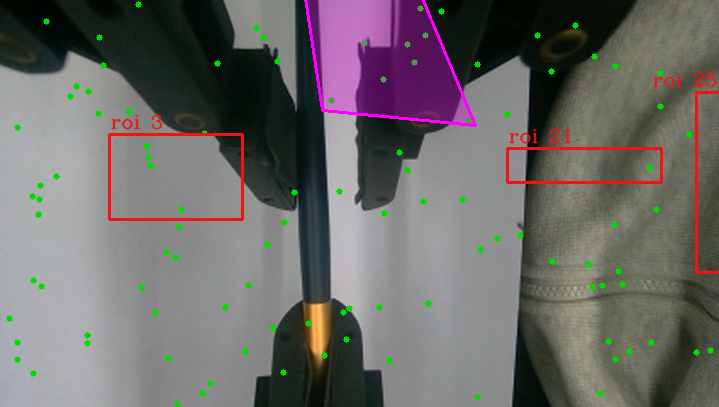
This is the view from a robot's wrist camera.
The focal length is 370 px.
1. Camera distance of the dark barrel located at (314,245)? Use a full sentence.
The distance between the lens and the dark barrel located at (314,245) is 0.086 metres.
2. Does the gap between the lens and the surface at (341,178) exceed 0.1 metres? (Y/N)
Y
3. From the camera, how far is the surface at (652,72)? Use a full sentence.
The distance from the camera to the surface at (652,72) is 0.194 metres.
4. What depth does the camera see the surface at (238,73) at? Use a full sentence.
Relative to the camera, the surface at (238,73) sits at a depth of 0.077 metres.
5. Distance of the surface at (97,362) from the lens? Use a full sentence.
The camera depth at the surface at (97,362) is 0.158 metres.
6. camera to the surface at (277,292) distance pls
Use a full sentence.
The surface at (277,292) has a depth from the camera of 0.162 metres.
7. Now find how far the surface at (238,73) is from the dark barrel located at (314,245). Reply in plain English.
Straight-line distance, the dark barrel located at (314,245) to the surface at (238,73): 0.041 metres.
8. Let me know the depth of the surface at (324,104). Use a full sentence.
From the lens, the surface at (324,104) is about 0.160 metres away.
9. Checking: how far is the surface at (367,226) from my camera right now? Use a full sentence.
From the lens, the surface at (367,226) is about 0.164 metres away.
